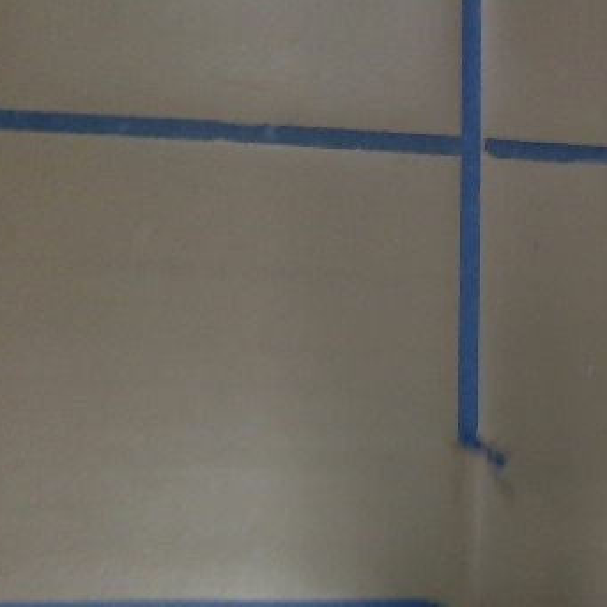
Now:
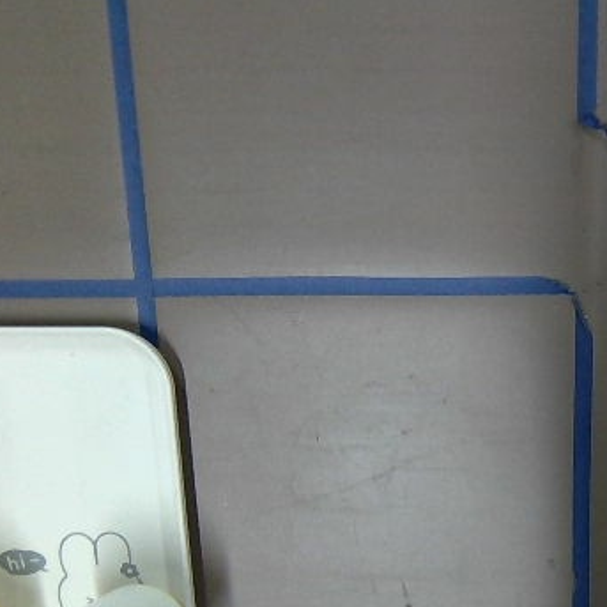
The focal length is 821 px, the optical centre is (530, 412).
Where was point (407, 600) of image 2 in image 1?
out of view
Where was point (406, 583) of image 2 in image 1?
out of view
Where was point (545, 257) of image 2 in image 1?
[423, 578]
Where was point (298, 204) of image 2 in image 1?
[146, 521]
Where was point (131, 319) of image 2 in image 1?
out of view
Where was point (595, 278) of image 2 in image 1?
[476, 600]
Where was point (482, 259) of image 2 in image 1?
[352, 580]
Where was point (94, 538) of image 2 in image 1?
out of view
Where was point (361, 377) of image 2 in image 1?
out of view
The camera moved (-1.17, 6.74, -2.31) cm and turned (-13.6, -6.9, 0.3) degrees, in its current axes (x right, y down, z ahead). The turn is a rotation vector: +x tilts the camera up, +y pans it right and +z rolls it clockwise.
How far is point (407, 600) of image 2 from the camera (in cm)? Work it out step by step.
Match in image 1: out of view, so can't triangulate
Depth ≈ 49.0 cm
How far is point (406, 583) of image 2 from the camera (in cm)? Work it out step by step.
Match in image 1: out of view, so can't triangulate
Depth ≈ 48.7 cm
